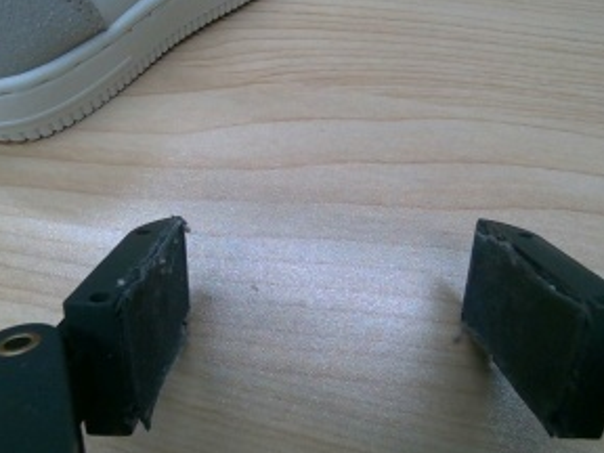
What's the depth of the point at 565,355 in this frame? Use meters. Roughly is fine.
approximately 0.07 m
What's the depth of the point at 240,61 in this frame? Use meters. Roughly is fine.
approximately 0.14 m
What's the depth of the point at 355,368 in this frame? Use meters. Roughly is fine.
approximately 0.10 m
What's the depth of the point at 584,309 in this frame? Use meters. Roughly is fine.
approximately 0.06 m
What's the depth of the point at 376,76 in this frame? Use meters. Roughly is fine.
approximately 0.14 m
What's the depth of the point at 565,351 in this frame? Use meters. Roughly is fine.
approximately 0.07 m
